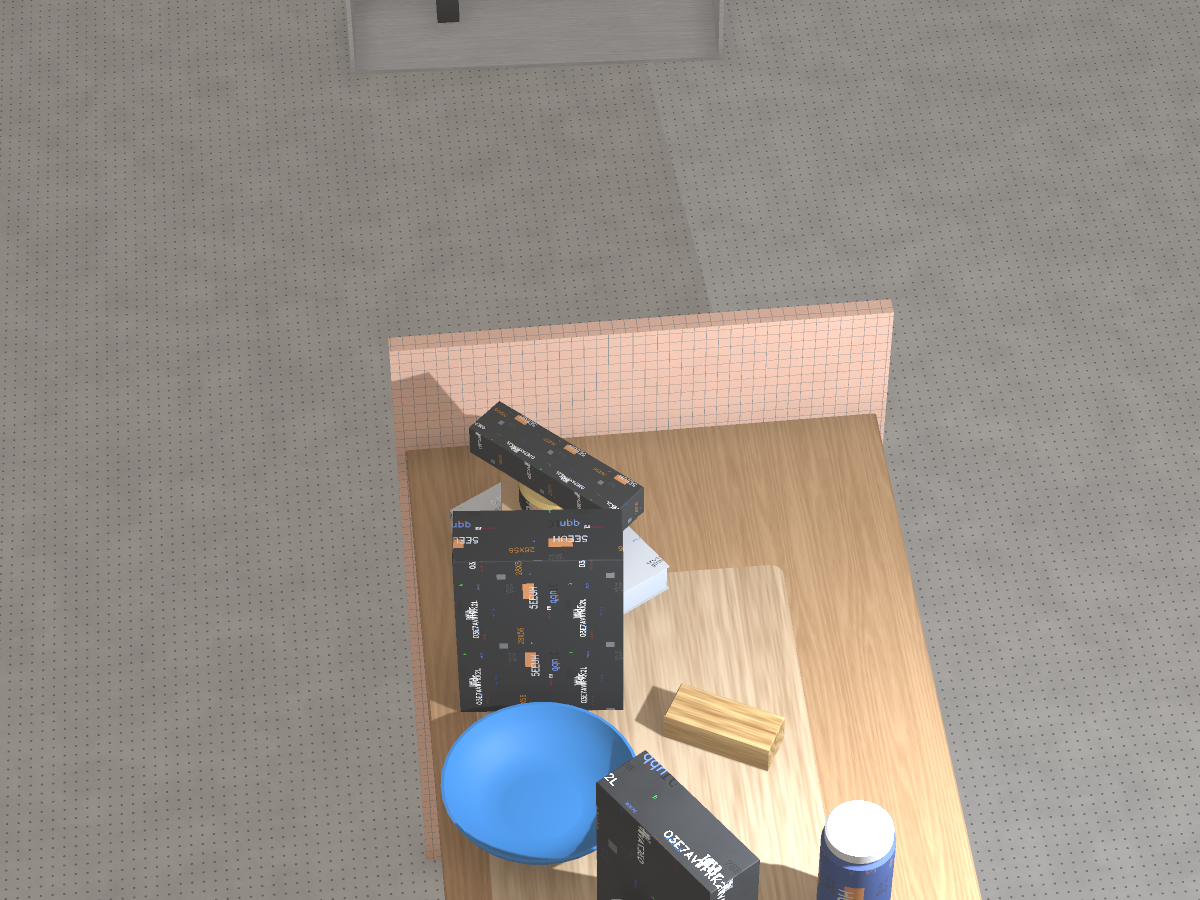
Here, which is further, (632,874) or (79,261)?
(79,261)

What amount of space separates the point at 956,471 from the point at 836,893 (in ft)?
5.038

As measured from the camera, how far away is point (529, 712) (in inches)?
129.96

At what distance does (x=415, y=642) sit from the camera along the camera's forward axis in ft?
12.543

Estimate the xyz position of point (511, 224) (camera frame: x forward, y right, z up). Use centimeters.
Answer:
(489.1, -12.8, 32.6)

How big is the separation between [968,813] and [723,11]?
1.442 m

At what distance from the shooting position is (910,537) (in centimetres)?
448.2

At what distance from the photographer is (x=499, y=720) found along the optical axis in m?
3.295

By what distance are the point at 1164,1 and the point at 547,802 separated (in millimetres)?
2393

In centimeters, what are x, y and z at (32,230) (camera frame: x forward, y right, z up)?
(488.7, -82.1, 31.7)

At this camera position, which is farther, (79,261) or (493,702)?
(79,261)

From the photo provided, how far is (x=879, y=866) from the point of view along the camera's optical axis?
306.3 cm

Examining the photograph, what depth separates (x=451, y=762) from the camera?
3258mm

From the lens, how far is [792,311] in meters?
3.511

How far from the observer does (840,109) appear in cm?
505.5

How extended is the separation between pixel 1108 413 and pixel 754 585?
1.306 m

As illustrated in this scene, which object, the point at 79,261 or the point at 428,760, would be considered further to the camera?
the point at 79,261
